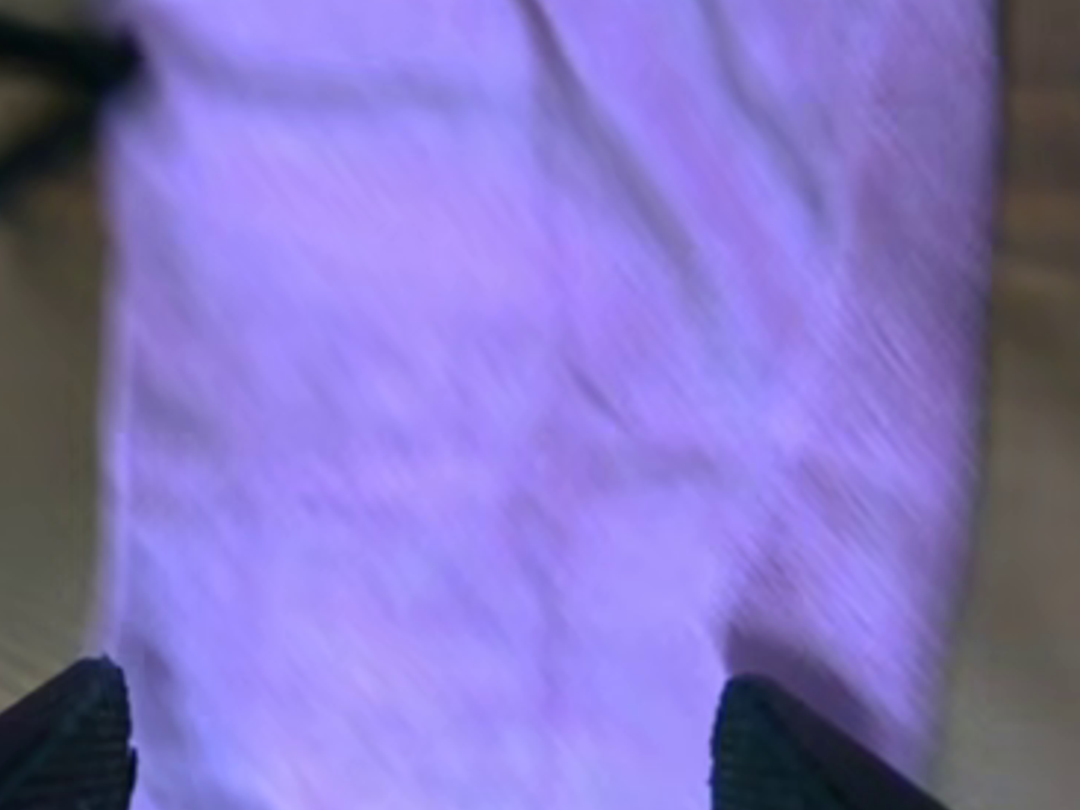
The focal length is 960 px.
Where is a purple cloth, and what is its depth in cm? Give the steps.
Location: (554, 172)
Edges: (113, 397), (978, 397)
Span in pixels = 978 - 113 = 865 px
Real span: about 26.7 cm
Distance from the camera = focal length * real span / span in pixels = 960 * 26.7 / 865 = 29.6 cm
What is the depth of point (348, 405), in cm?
30.0
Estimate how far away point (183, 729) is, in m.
0.31
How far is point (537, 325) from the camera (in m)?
0.28
